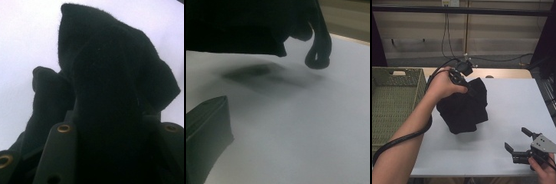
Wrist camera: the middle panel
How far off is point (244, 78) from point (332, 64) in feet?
0.534

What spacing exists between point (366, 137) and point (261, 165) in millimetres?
112

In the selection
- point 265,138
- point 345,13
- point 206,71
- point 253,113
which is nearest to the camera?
point 265,138

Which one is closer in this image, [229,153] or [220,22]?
[229,153]

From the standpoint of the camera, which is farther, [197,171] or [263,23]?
[263,23]

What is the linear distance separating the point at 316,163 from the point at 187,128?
127mm

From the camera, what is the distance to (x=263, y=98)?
0.823 feet

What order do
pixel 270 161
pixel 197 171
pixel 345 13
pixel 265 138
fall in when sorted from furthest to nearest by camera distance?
pixel 345 13, pixel 265 138, pixel 270 161, pixel 197 171

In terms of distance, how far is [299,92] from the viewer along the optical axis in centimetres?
26.0

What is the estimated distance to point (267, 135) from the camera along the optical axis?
19.4cm

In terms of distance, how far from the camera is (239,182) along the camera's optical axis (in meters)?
0.153

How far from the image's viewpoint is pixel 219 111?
86 millimetres

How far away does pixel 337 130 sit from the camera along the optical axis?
0.196m

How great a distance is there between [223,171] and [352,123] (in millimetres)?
142

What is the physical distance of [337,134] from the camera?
0.191 meters

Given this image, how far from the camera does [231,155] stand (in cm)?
17.6

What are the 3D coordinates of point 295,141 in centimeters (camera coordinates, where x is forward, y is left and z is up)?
(18.5, -1.8, -5.1)

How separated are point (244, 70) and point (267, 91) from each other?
0.255ft

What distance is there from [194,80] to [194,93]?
36 mm

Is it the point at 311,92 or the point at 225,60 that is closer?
the point at 311,92

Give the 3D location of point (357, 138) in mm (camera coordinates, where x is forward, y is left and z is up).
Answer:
(184, -85, -49)

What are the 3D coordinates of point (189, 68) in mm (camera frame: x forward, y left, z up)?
(327, 147, 39)

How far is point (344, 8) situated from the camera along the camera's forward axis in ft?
4.693
